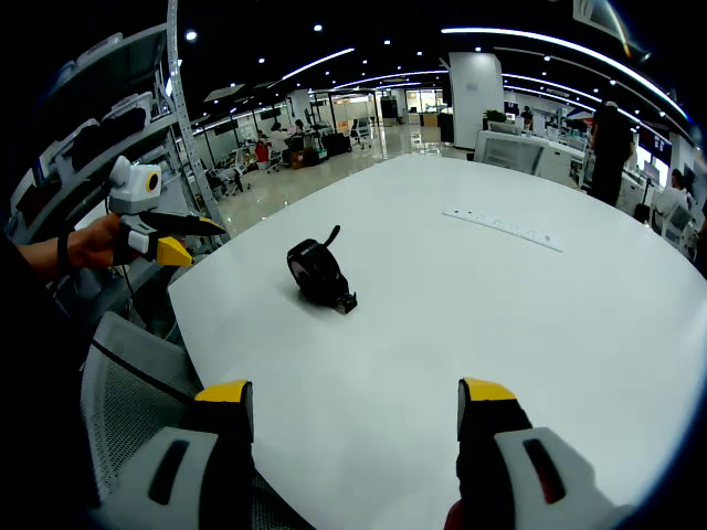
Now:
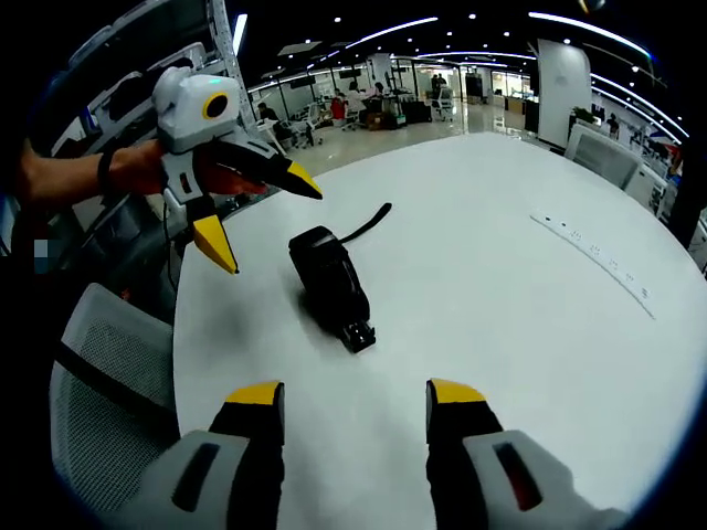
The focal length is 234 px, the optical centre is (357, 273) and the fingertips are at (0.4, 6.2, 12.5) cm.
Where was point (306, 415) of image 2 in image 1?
[319, 375]
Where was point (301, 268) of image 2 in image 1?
[295, 271]
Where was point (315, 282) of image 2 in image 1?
[308, 277]
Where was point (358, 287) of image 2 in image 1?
[340, 274]
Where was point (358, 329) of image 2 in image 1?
[344, 298]
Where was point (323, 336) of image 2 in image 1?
[319, 310]
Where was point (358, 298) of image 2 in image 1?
[341, 277]
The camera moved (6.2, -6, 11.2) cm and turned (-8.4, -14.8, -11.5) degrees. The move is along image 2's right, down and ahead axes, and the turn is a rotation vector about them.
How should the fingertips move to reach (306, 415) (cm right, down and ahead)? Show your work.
Same point in image 1: (319, 375)
Lens distortion: too large to triangulate
Estimated depth: about 16.9 cm
Right of the camera: about -4.4 cm
Down from the camera: about 12.1 cm
From the fingertips = (right, down, depth) - fingertips = (-4.4, 12.1, 16.9) - (0.4, 6.2, 12.5) = (-4.8, 5.9, 4.4) cm
Between the fingers? no
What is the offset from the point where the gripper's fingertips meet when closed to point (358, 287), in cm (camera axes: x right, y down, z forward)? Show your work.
Same point in image 1: (340, 274)
Lens distortion: small
Without the rotation = (340, 274) rotated by (8.4, 14.8, 11.5) degrees = (405, 242)
Shift in x = 405 - 358 = 47 px
Pixels from centre = 405 - 357 = 48 px
Depth = (focal length * move right - pixels from centre * move ahead) / shift = (234 * 6.2 - 48 * 11.2) / 47 = (1450.8 - 537.6) / 47 = 913.2 / 47 = 19.4 cm
Right of the camera = (x - centre x) * depth / focal length = (358 - 357) * 19.4 / 234 = 0.1 cm
Down from the camera = (y - centre y) * depth / focal length = (287 - 273) * 19.4 / 234 = 1.2 cm
From the fingertips = (right, down, depth) - fingertips = (0.1, 1.2, 19.4) - (0.4, 6.2, 12.5) = (-0.3, -5.0, 6.9) cm
Between the fingers? no
